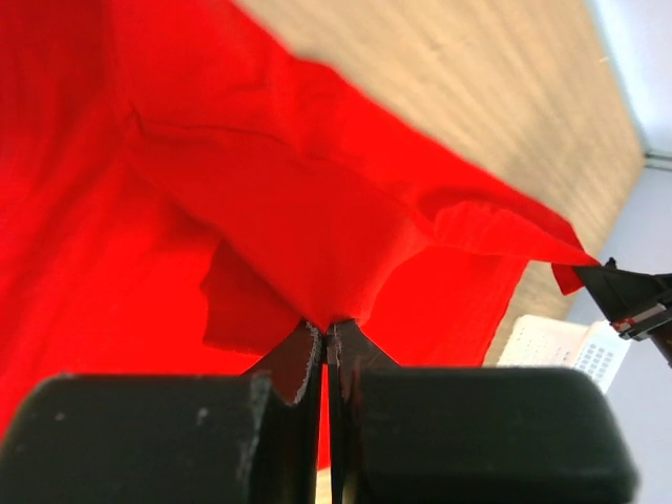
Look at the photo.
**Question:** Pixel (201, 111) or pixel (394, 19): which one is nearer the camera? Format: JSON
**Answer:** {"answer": "pixel (201, 111)"}

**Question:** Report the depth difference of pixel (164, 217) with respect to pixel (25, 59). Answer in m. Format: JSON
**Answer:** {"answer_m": 0.066}

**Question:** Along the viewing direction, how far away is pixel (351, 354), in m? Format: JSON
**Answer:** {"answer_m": 0.091}

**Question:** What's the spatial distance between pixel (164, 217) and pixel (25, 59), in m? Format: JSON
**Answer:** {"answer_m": 0.099}

